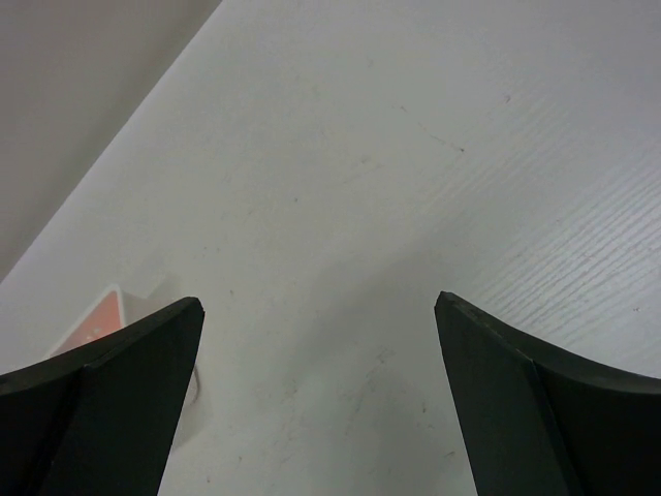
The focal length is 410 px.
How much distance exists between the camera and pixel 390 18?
0.30 meters

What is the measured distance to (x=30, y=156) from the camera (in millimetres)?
546

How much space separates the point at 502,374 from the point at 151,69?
57.9 centimetres

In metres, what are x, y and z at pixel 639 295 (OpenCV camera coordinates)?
(0.129, 0.018, 0.169)

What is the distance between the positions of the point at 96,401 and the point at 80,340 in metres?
0.29

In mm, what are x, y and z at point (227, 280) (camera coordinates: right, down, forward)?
(-83, 23, 324)

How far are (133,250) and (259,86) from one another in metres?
0.21

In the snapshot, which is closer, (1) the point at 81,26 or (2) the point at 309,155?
(2) the point at 309,155

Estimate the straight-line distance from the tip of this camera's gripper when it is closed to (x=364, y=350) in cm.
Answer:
9.7

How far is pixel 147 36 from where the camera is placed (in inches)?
19.62

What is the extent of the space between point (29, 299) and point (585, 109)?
0.66 metres

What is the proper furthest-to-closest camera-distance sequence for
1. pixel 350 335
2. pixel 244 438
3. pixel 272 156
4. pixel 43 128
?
pixel 43 128, pixel 272 156, pixel 244 438, pixel 350 335

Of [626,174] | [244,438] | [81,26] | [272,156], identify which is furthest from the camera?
[81,26]

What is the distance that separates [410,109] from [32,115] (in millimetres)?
499

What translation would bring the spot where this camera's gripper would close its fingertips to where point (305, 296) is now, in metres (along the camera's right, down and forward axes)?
(-0.013, 0.011, 0.124)

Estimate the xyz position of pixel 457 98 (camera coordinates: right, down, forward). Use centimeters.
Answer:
(7.6, -9.3, 24.9)

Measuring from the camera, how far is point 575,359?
86 millimetres

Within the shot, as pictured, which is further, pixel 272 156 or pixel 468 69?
pixel 272 156

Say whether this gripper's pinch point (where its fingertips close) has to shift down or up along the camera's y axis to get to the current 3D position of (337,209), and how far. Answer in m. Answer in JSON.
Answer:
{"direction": "up", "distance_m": 0.048}

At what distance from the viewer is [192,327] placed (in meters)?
0.14

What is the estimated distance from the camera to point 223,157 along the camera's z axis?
0.38m

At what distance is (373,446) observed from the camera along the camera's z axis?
216 mm

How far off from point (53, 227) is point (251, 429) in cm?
49.1

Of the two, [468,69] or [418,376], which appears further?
[468,69]

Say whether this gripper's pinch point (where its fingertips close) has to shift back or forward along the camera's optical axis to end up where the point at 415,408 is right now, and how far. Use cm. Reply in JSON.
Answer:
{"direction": "forward", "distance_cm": 6.0}

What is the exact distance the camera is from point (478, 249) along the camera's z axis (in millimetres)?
215

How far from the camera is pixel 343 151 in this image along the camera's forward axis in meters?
0.29
